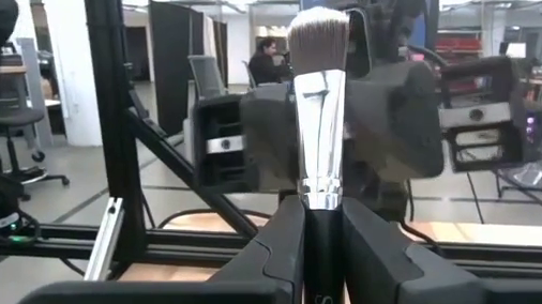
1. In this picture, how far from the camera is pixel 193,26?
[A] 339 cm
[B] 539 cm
A
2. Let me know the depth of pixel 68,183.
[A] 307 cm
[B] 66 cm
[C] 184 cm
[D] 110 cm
A
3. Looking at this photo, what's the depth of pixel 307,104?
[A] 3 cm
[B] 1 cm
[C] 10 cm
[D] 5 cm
C
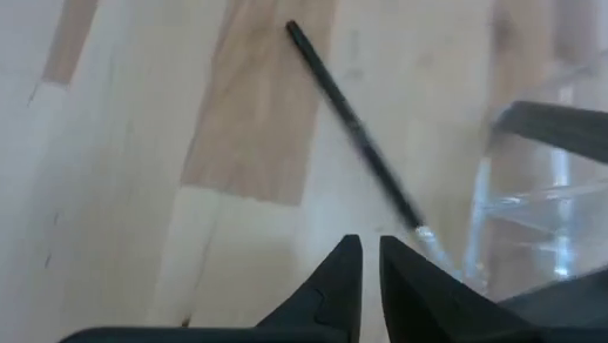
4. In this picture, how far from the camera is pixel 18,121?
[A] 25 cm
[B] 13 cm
B
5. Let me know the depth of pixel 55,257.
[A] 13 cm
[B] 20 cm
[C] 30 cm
A
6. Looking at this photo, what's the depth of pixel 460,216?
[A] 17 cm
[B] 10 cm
A
